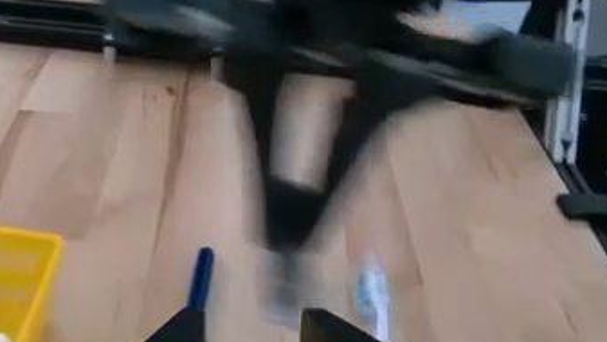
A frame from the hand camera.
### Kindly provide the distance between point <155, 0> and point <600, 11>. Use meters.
3.794

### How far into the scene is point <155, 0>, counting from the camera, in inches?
8.0

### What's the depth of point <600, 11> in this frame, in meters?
3.547

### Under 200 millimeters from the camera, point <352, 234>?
No.

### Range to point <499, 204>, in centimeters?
49.8

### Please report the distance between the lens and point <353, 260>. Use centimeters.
41.3

